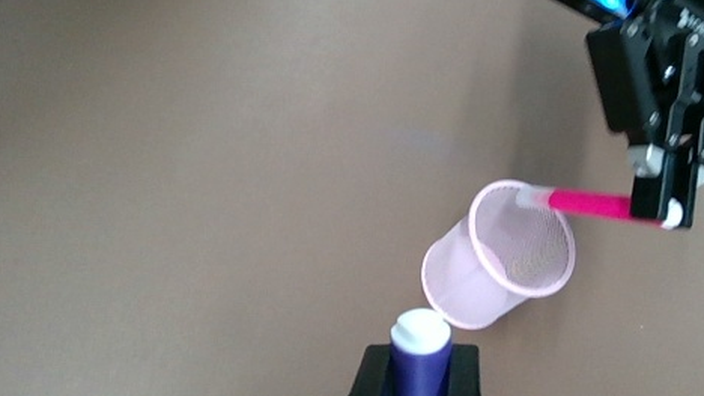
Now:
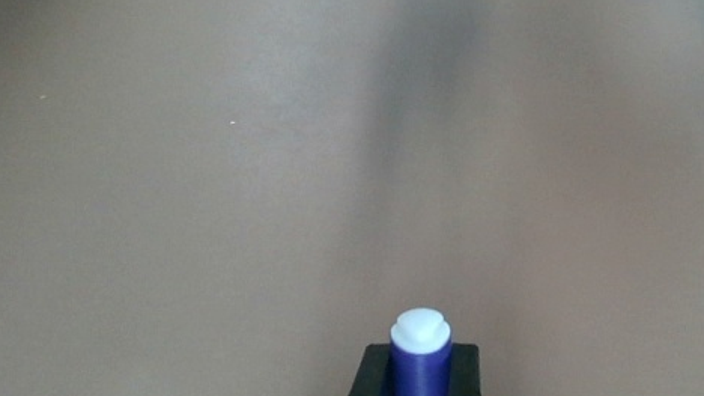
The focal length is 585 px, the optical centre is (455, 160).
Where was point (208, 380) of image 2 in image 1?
[361, 135]
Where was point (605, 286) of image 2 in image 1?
[611, 172]
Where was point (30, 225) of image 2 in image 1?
[260, 11]
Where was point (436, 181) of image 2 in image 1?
[512, 73]
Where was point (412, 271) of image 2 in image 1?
[490, 120]
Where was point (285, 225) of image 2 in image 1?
[414, 65]
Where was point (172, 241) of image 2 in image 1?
[344, 51]
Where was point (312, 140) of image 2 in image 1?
[435, 21]
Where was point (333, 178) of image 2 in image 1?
[447, 48]
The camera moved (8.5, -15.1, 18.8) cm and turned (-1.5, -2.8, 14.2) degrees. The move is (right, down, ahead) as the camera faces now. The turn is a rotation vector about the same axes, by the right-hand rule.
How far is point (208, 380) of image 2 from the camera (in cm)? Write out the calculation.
Same point in image 1: (361, 135)
Lens distortion: small
Without the rotation = (361, 135) rotated by (1.5, 2.8, -14.2) degrees = (385, 140)
Disparity in y = 140 - 380 = -240 px
Pixels from centre = 140 - 160 = -20 px
Depth = (focal length · move down - pixels from centre · move ahead) / disparity = (585 · (-15.1) - (-20) · 18.8) / (-240) = (-8833.5 - (-376)) / (-240) = -8457.5 / (-240) = 35.2 cm
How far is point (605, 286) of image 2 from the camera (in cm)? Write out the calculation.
Same point in image 1: (611, 172)
Lens distortion: small
Without the rotation = (611, 172) rotated by (1.5, 2.8, -14.2) degrees = (638, 114)
Disparity in y = 114 - 286 = -172 px
Pixels from centre = 114 - 160 = -46 px
Depth = (focal length · move down - pixels from centre · move ahead) / disparity = (585 · (-15.1) - (-46) · 18.8) / (-172) = (-8833.5 - (-864.8)) / (-172) = -7968.7 / (-172) = 46.3 cm
